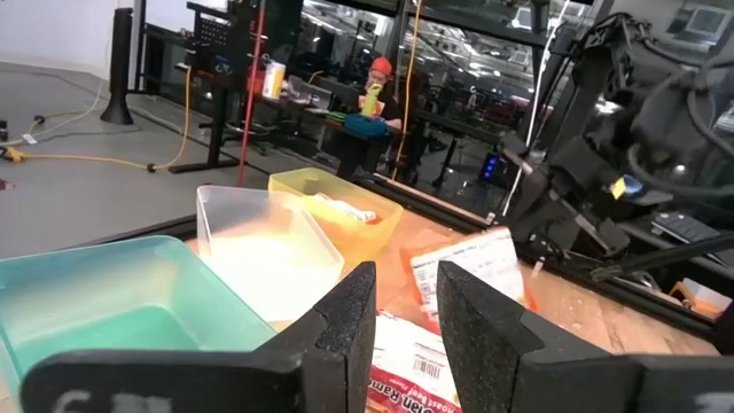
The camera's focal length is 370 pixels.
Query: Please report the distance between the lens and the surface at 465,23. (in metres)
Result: The depth is 3.237m.
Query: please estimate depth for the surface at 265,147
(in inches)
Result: Around 142.8in.
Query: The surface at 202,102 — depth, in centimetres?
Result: I'd say 362.5cm.
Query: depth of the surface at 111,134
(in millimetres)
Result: It's about 2907mm away.
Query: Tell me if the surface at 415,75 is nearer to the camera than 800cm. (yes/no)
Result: yes
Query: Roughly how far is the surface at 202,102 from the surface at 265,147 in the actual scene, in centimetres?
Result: About 76.5cm apart.
